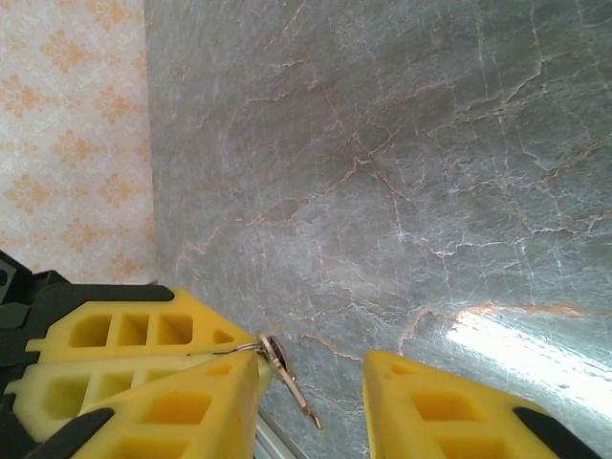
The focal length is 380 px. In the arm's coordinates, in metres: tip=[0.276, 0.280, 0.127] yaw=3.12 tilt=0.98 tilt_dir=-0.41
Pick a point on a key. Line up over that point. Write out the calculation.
Key: pixel (287, 375)
Going straight down, the gripper lands at: (521, 289)
Gap right in the image ≈ -0.015 m
Gap up in the image ≈ -0.010 m
Image right, in the arm's axes = (cos(yaw), sin(yaw)) = (cos(3.12), sin(3.12)) = (-1.000, 0.022)
Image up, in the arm's axes = (-sin(yaw), cos(yaw)) = (-0.022, -1.000)
Move = gap right · image right + gap up · image up = -0.015 · (-1.000, 0.022) + (-0.010) · (-0.022, -1.000) = (0.015, 0.010) m
Target = tip + move = (0.276, 0.280) + (0.015, 0.010) = (0.291, 0.290) m
Length of the move = √(0.015² + 0.010²) = 0.018 m
Lined up before the move (within 0.02 m)? 0.018 < 0.02, so yes
